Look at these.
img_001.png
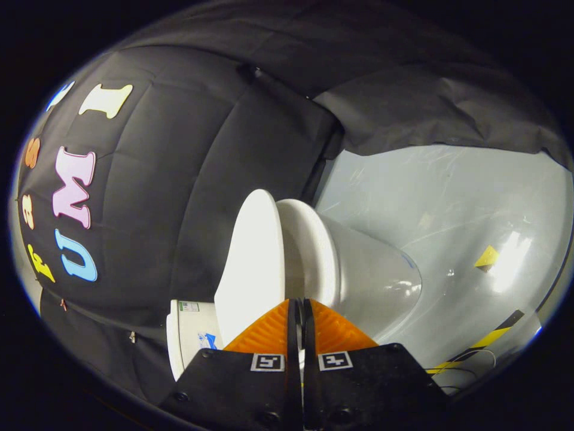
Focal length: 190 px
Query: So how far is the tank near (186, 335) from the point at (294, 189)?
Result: 87.5 cm
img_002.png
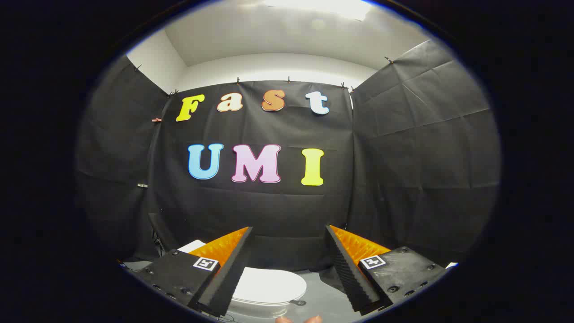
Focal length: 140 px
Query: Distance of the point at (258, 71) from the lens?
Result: 122.8 cm
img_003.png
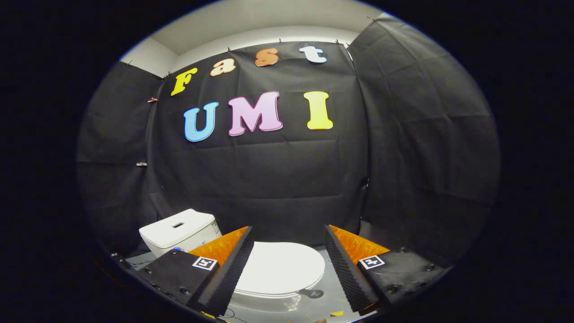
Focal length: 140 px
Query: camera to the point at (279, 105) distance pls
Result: 89.2 cm
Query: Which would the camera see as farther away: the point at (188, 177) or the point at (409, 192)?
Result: The point at (188, 177)
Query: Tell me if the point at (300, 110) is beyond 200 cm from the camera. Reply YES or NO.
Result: NO
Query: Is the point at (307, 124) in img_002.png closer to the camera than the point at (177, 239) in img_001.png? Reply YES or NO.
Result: NO
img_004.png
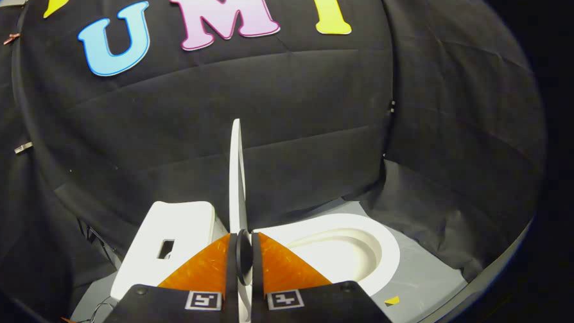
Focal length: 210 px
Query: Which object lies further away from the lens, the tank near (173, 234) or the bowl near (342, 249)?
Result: The bowl
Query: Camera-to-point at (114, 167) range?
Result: 71.3 cm
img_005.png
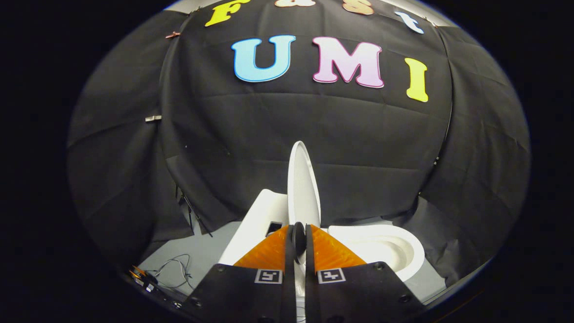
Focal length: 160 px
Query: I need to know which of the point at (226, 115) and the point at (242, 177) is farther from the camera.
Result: The point at (242, 177)
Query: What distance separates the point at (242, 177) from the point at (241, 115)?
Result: 44.1 cm
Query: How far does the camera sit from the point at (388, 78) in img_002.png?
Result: 67.6 cm
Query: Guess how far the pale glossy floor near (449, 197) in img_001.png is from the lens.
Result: 40.5 cm
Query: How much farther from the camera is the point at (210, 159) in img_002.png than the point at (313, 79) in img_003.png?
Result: 14.6 cm
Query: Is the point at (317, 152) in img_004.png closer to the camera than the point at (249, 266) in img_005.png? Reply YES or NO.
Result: NO
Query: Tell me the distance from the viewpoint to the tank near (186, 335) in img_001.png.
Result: 38.7 cm
